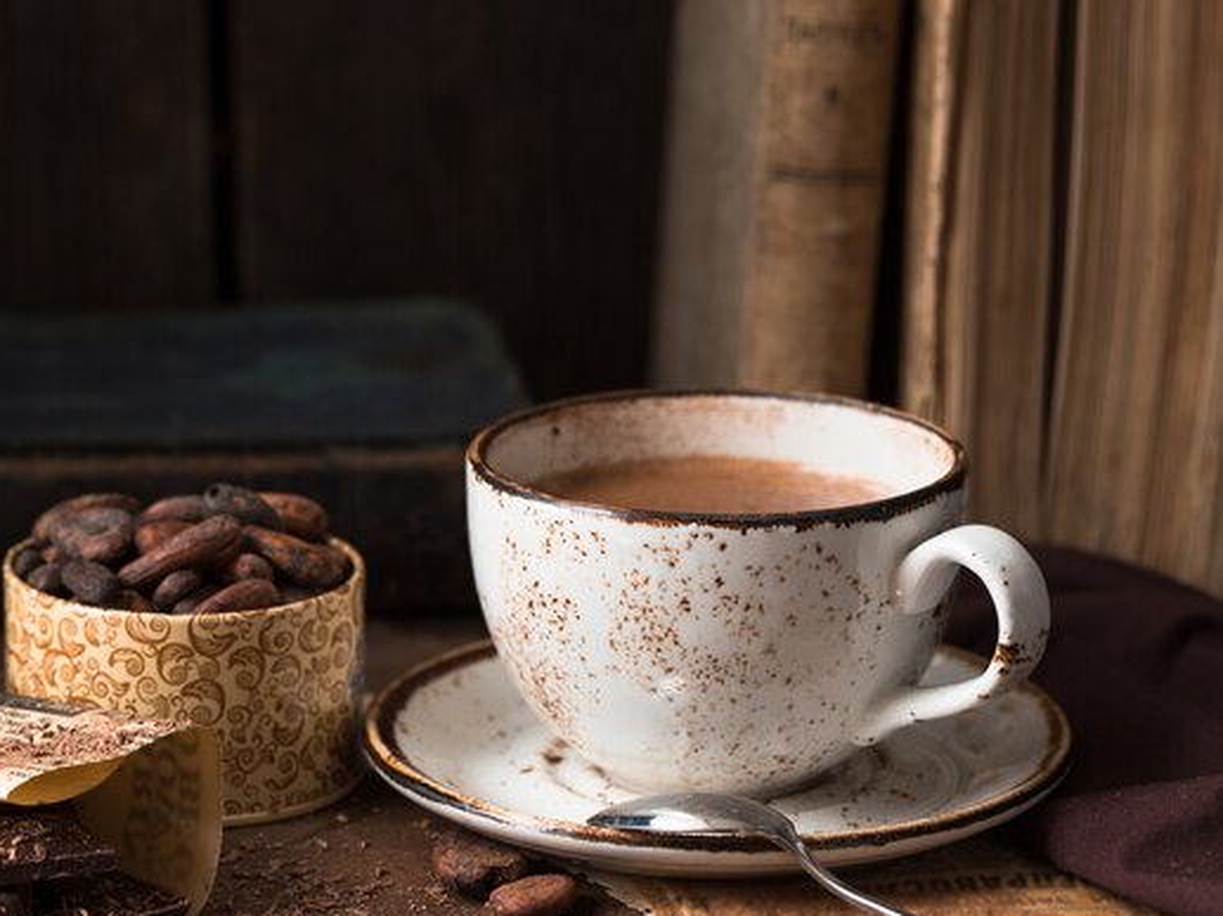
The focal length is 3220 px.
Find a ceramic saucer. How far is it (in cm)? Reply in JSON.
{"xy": [838, 817], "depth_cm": 69.4}
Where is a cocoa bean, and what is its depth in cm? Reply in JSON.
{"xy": [183, 552], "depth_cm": 71.3}
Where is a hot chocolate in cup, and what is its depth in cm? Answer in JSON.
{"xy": [732, 581], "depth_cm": 66.1}
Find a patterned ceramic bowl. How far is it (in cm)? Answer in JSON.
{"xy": [216, 682], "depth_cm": 70.8}
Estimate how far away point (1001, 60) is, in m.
0.830
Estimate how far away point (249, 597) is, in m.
0.709
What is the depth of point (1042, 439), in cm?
87.3
